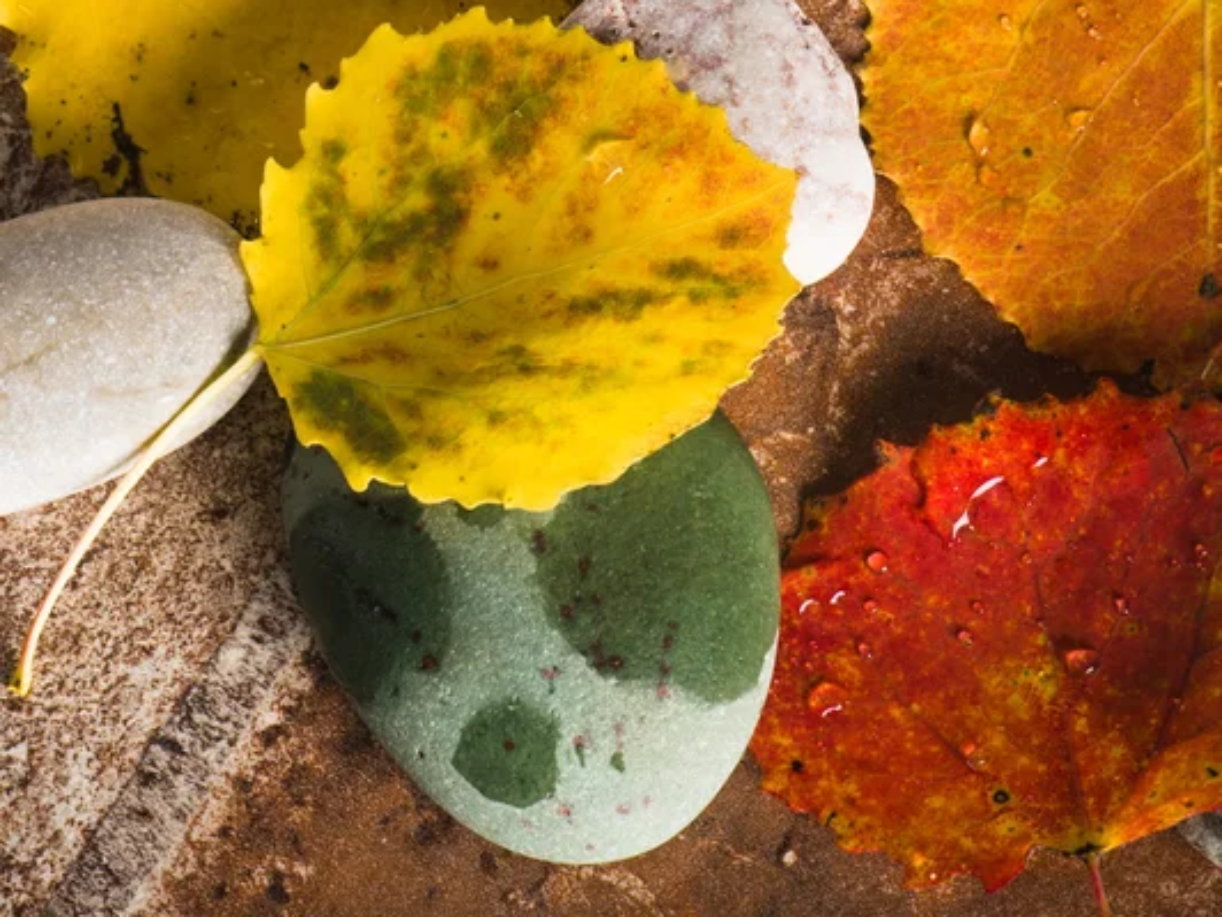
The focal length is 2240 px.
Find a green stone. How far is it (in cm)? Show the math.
Position in the image: (552, 642)
Edges: (304, 605), (768, 665)
Size in pixels = √((768 − 304)² + (665 − 605)²) = 468 px
Physical size ≈ 4.1 cm
Distance from the camera = focal length × physical size ÷ size in pixels = 2240 × 4.1 ÷ 468 = 19.6 cm
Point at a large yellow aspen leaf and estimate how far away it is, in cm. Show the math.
Position in the image: (511, 260)
Edges: (258, 306), (786, 214)
Size in pixels = √((786 − 258)² + (306 − 214)²) = 536 px
Physical size ≈ 4.4 cm
Distance from the camera = focal length × physical size ÷ size in pixels = 2240 × 4.4 ÷ 536 = 18.4 cm
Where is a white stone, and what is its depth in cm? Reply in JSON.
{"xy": [752, 83], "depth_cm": 19.6}
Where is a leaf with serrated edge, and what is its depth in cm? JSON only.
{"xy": [1055, 633], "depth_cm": 20.1}
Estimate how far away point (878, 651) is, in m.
0.203
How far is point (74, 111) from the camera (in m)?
0.196
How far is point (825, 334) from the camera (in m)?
0.214
